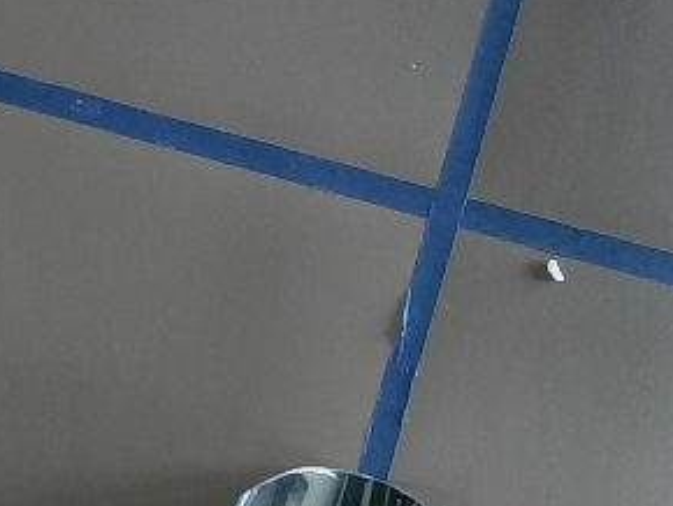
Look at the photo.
What's the depth of the spot at pixel x=175, y=45 in this frame? In cm, please. Roughly is fine.
Answer:
35 cm, roughly.
How far do you reckon the spot at pixel x=476, y=170 is from the spot at pixel x=175, y=45? In cm, please. Roughly is fine.
Answer:
That's roughly 11 cm.
Estimate how far from the lens the spot at pixel x=476, y=170 is. In cm, please. Roughly is fine.
Answer:
Close to 35 cm.
Tell me the distance from the viewpoint to the spot at pixel x=527, y=42. In cm, please. Roughly is fine.
Answer:
35 cm from the camera.
How far off is the spot at pixel x=145, y=449 from whoever took this picture? In cm, please. Roughly is fine.
Answer:
Roughly 33 cm from the viewpoint.
Estimate the distance that separates the spot at pixel x=407, y=121 and the spot at pixel x=145, y=449. In cm, please. Roughly is fine.
Answer:
Around 13 cm.
distance camera the spot at pixel x=73, y=282
In cm, please. Roughly is fine.
Answer:
Its depth is about 34 cm.
Depth of the spot at pixel x=583, y=66 from the viewer? In cm, please. Roughly is fine.
Answer:
The depth is 35 cm.
